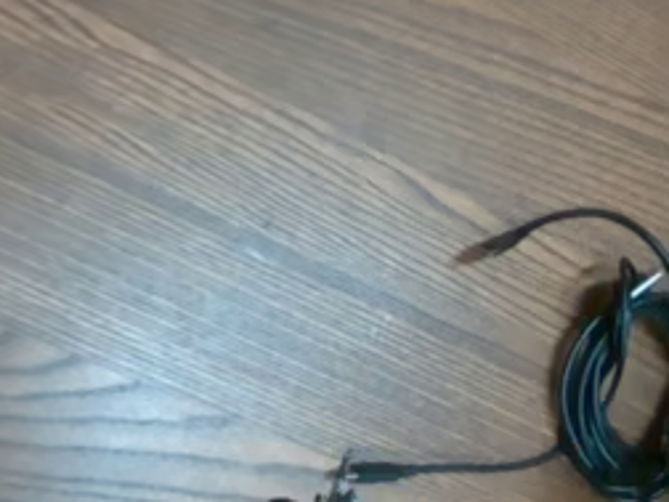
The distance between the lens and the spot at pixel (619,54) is 548 millimetres.
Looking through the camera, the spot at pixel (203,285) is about 430 millimetres away.
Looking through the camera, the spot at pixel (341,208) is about 463 millimetres away.
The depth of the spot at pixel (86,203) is 418 millimetres.
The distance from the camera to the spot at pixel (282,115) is 461 millimetres.
